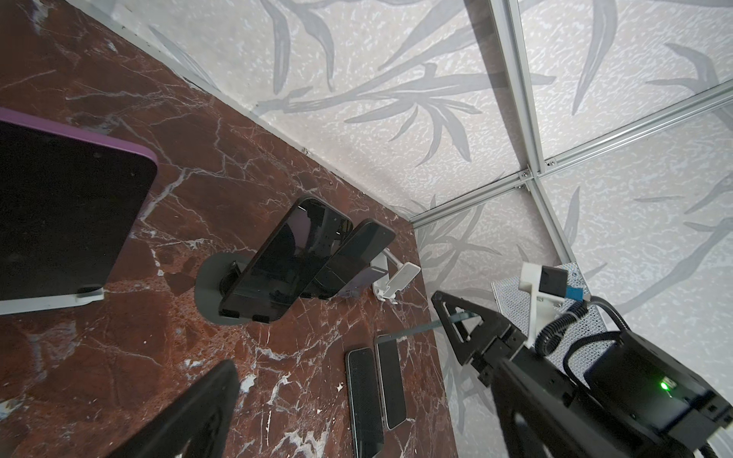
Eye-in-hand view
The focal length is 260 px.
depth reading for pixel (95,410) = 20.2 cm
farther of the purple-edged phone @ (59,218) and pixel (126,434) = Pixel (126,434)
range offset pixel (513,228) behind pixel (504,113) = 18.4 cm
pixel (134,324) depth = 23.6 cm
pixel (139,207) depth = 17.0 cm
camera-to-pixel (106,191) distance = 15.2 cm
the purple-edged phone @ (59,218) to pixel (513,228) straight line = 83.9 cm
